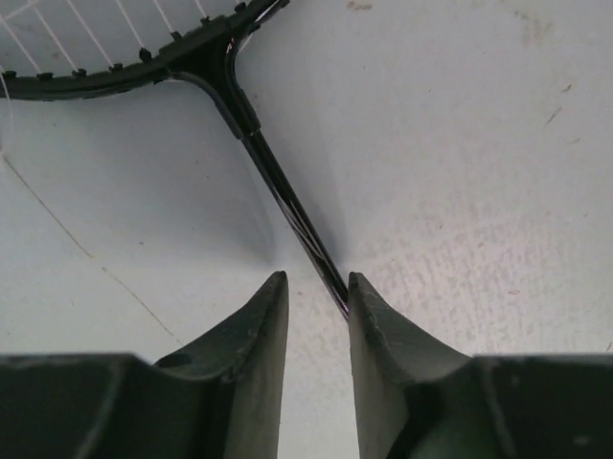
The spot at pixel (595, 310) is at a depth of 0.176 meters.
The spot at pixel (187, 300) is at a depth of 0.160 meters.
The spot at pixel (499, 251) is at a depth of 0.159 meters.
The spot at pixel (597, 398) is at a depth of 0.031 meters.
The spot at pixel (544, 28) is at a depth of 0.124 meters.
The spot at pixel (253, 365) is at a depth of 0.075 meters.
